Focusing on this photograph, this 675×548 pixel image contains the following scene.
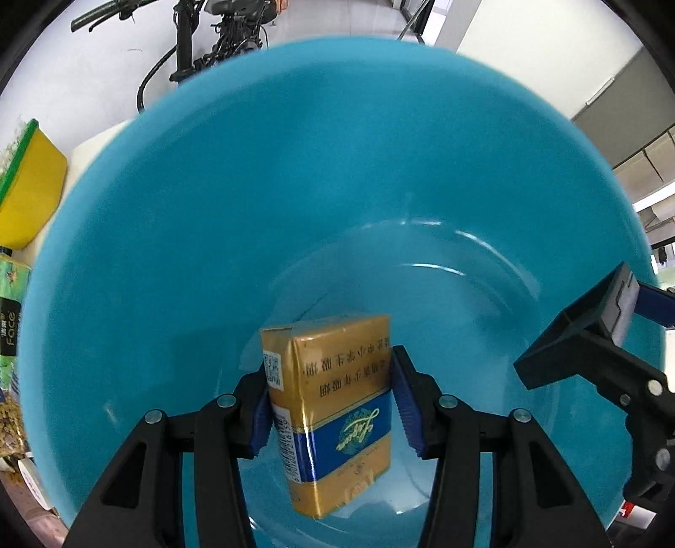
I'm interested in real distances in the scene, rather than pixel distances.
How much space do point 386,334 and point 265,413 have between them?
5.9cm

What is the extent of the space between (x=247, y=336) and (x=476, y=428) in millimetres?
112

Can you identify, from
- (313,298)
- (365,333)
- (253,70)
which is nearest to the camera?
(253,70)

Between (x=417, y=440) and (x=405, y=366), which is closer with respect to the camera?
(x=417, y=440)

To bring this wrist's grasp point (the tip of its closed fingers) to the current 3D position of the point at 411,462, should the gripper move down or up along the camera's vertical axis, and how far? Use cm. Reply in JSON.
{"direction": "down", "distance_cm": 7.2}

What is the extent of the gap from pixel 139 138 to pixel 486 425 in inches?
5.80

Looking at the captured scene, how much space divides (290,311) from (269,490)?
0.113 meters

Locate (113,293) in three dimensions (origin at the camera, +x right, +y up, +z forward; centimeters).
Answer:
(-7.9, -0.3, 6.7)

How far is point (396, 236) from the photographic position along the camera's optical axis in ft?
0.447

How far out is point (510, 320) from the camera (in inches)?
5.51

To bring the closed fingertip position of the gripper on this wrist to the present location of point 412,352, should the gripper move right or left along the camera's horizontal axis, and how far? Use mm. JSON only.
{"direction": "right", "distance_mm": 42}

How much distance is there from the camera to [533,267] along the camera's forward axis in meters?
0.128

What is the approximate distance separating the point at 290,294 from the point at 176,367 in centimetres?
6.9

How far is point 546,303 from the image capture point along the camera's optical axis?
12.8 centimetres

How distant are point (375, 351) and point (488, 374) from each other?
9.2 cm

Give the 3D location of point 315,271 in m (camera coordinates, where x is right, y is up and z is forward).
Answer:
(-0.011, 0.007, 0.133)

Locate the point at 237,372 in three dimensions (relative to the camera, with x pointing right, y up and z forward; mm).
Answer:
(-53, -47, 127)

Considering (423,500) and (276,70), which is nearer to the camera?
(276,70)

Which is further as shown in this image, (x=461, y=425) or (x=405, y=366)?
(x=405, y=366)

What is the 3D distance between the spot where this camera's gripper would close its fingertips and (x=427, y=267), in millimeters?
68

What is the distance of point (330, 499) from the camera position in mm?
79

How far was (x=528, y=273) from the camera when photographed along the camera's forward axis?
5.16 inches

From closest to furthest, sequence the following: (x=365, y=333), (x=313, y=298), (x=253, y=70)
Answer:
(x=253, y=70)
(x=365, y=333)
(x=313, y=298)

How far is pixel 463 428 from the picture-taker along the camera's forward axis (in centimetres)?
6.1

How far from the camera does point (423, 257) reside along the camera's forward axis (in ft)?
0.455

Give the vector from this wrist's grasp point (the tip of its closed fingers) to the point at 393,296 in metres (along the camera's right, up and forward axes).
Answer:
(0.031, 0.029, 0.007)

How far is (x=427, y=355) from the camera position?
0.137m
